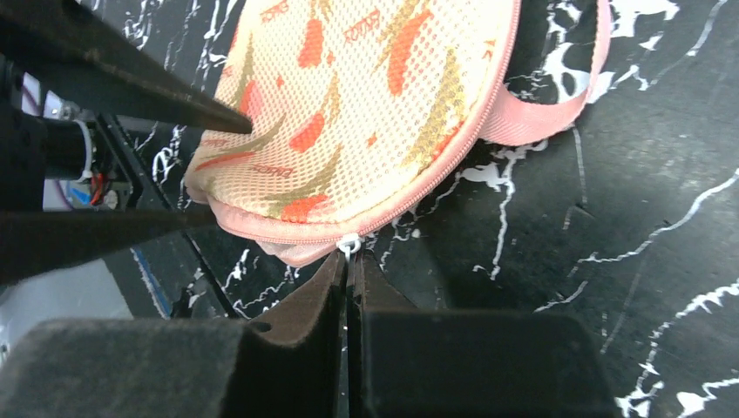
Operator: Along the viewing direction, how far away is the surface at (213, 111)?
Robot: Estimated at 15.5cm.
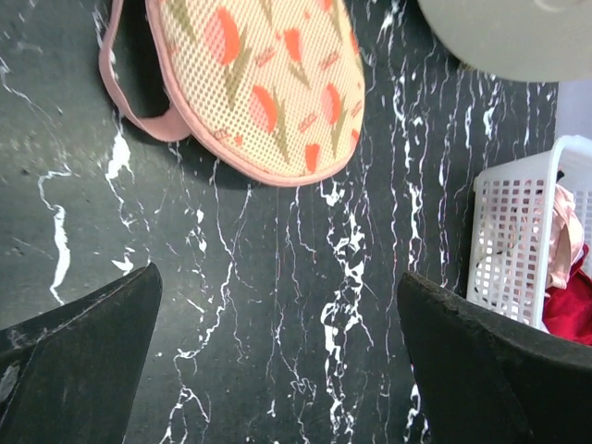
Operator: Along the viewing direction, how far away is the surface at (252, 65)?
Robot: Estimated at 24.3cm.
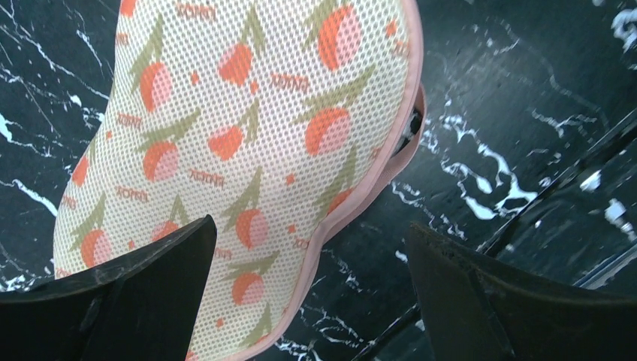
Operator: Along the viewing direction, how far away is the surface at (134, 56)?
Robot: Estimated at 18.9cm.
